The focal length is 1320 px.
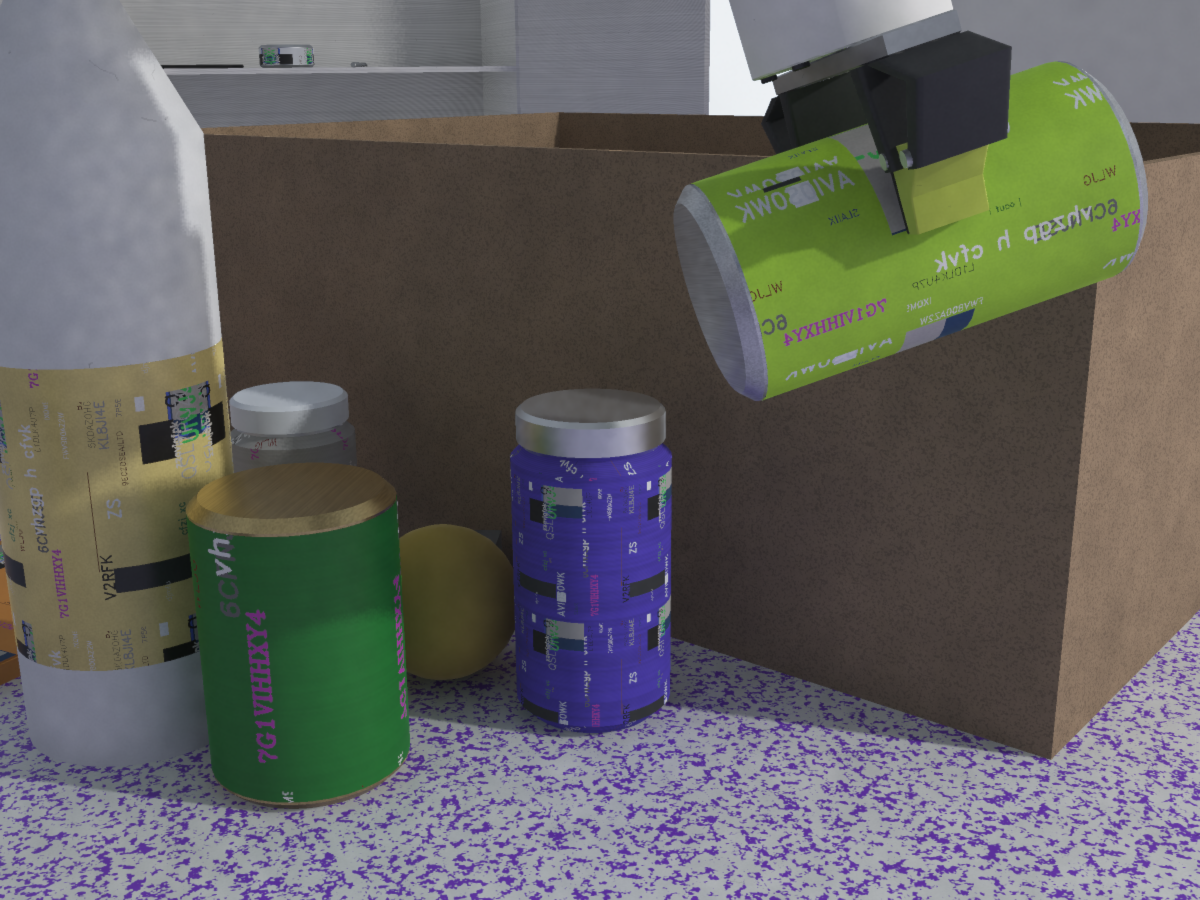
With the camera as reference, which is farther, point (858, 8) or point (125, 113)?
point (125, 113)

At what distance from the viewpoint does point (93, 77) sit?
447 mm

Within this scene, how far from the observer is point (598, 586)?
0.500m

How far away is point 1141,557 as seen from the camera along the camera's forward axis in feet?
1.795

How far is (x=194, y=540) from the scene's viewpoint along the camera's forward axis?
455mm

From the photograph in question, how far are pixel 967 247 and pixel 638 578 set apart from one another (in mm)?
200

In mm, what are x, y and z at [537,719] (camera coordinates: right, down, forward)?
(-25, 110, 536)

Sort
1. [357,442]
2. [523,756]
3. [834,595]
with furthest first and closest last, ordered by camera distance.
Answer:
[357,442] → [834,595] → [523,756]

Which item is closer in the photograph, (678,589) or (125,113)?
(125,113)

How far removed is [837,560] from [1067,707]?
10.5 cm

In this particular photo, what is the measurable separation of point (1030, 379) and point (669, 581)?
158 mm

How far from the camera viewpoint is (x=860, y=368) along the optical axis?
0.517m

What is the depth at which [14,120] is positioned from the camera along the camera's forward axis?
1.442ft

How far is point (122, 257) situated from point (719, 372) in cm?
24.3

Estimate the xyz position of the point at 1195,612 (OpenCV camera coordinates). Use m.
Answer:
(0.286, 0.078, 0.632)

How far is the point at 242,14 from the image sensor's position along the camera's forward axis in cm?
226.4

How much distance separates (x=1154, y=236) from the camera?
1.603 feet

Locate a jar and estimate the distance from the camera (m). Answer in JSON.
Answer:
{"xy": [592, 558], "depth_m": 0.497}
